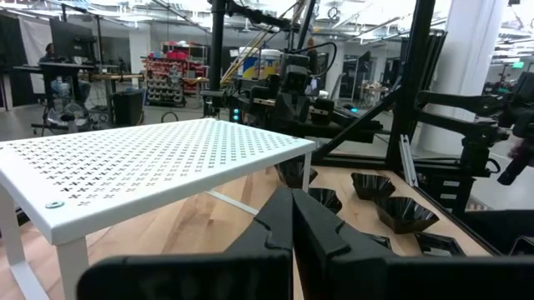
Looking at the gripper, is the white perforated rack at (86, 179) off to its left or its right?
Left

How far ahead along the tool axis is the white perforated rack from the TCP in m?
0.102 m

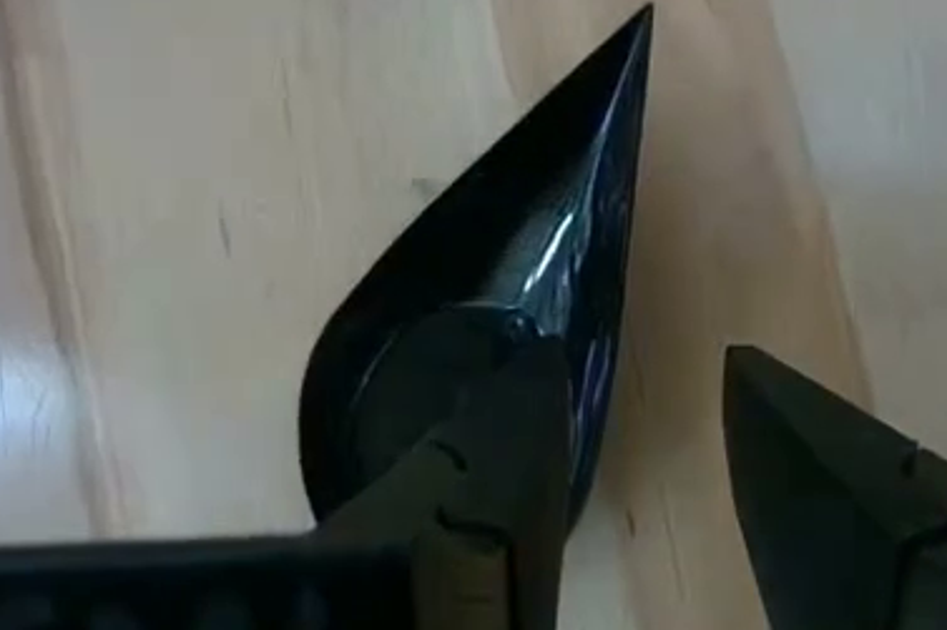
Looking at the gripper, is the glossy black teardrop plate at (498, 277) off to its left or its right?
Left

How far ahead along the tool axis is the glossy black teardrop plate from the TCP in m?
0.013 m

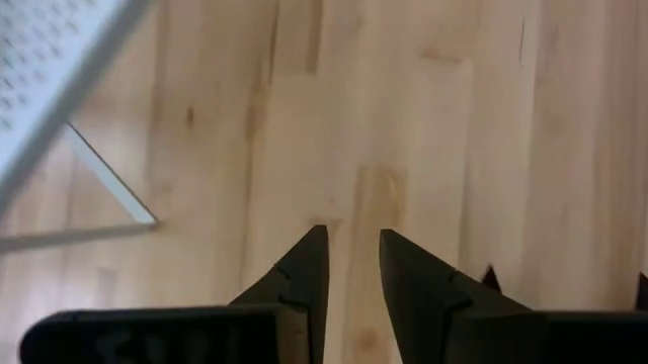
Looking at the gripper, is the white rack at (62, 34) off to its left or its right?
Left

How far ahead along the tool axis is the white rack from the TCP in m?
0.098 m

